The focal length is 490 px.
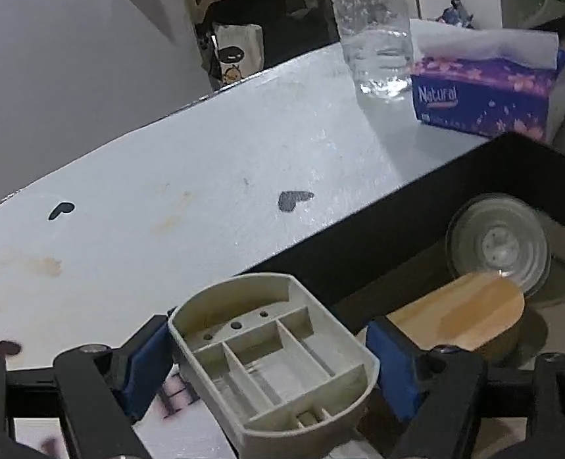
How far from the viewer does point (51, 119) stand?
96.1cm

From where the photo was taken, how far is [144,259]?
1.089ft

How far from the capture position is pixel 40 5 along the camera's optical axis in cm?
84.3

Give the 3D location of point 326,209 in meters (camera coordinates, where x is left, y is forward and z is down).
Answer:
(-0.030, 0.331, -0.013)

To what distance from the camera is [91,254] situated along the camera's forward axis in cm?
35.4

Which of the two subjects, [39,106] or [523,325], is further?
[39,106]

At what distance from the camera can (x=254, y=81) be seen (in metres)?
0.55

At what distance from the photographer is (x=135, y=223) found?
0.37 meters

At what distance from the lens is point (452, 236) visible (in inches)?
9.44

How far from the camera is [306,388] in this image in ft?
0.41

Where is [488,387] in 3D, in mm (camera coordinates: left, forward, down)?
(-43, 92, 33)

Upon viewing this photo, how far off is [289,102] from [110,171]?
19.0 centimetres

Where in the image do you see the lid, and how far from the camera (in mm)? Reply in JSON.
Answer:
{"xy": [462, 311], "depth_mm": 204}

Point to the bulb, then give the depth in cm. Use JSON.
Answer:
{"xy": [498, 248], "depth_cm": 22.9}

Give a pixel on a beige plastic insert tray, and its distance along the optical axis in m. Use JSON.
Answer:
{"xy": [271, 354], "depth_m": 0.137}

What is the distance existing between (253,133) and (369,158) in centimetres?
12.6

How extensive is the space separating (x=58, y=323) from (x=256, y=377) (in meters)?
0.22

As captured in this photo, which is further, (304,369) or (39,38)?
(39,38)

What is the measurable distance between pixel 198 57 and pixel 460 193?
0.97m
